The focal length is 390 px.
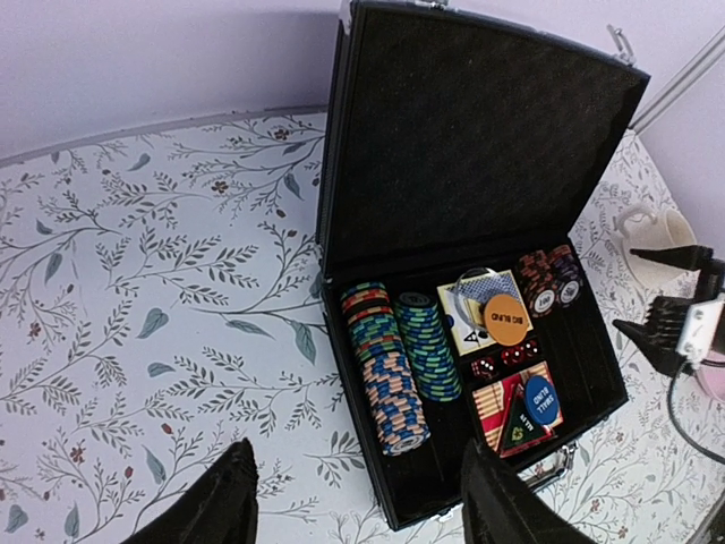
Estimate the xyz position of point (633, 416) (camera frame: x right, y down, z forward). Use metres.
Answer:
(0.343, 0.187, 0.373)

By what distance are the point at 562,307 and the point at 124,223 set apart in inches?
18.00

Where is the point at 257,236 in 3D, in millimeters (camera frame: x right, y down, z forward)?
(-91, -27, 342)

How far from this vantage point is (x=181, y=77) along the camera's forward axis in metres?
0.333

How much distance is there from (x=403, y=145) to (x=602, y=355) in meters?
0.321

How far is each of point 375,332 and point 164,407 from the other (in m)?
0.178

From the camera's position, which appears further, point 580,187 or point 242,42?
point 580,187

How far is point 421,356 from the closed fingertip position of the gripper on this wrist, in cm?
21.4

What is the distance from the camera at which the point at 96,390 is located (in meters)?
0.252

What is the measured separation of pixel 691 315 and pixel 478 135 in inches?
8.02

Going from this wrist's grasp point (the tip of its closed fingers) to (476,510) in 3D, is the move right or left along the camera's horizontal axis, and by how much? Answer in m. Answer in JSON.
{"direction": "right", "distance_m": 0.029}

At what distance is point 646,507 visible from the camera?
0.328 meters

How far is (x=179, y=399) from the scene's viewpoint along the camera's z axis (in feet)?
0.889

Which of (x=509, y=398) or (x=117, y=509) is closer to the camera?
(x=117, y=509)

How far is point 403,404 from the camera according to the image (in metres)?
0.273

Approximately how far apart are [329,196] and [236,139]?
0.186 metres

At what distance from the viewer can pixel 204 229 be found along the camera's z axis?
1.084ft

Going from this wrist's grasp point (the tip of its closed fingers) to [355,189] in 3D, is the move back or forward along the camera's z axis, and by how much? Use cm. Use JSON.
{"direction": "forward", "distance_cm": 16.5}

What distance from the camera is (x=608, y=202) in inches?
20.07

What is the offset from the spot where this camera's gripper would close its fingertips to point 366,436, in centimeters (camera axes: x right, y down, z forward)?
(0.5, 7.4, 17.3)

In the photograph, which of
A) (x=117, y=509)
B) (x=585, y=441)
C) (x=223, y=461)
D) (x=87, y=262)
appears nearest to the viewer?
(x=223, y=461)

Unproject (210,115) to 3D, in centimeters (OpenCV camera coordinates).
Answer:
(-16.8, -17.2, 39.4)

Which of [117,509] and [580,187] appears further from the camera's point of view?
[580,187]

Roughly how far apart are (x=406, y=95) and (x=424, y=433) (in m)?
0.239

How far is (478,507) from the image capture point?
0.261 ft

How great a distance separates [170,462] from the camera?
249mm

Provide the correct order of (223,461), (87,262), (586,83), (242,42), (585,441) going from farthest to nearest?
(585,441), (242,42), (87,262), (586,83), (223,461)
